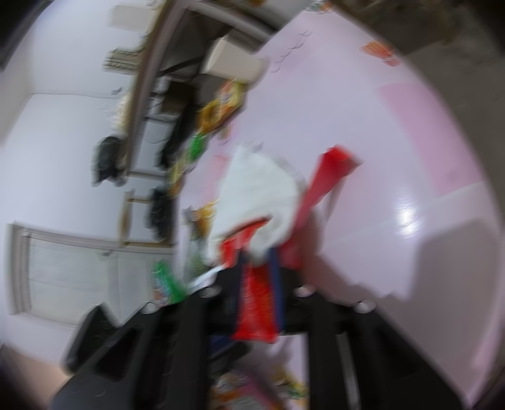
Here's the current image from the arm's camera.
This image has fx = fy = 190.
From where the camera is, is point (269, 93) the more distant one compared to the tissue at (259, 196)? Yes.
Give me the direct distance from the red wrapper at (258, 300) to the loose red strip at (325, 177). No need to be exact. About 95 mm.
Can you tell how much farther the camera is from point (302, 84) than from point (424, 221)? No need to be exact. About 104 mm.
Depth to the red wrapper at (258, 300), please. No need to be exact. About 121 mm.
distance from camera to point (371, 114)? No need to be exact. About 121 mm.
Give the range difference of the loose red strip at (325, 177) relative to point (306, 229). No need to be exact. About -40 mm.
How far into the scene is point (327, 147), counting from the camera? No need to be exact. About 157 mm.
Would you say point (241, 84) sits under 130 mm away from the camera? No.
